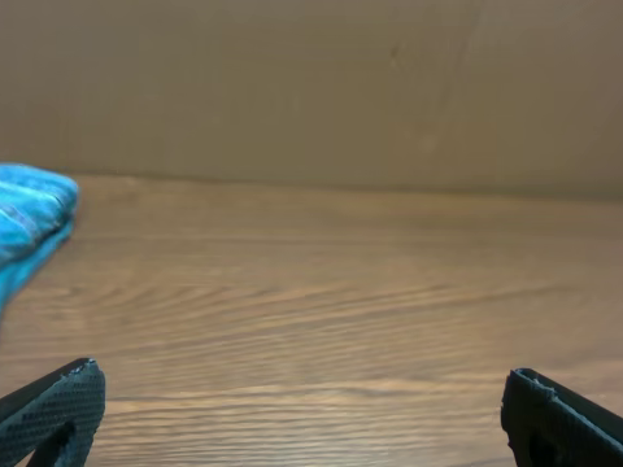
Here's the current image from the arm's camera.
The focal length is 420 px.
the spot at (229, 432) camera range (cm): 27.1
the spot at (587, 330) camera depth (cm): 43.0
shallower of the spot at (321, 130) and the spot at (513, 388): spot at (513, 388)
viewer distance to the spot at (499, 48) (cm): 59.0
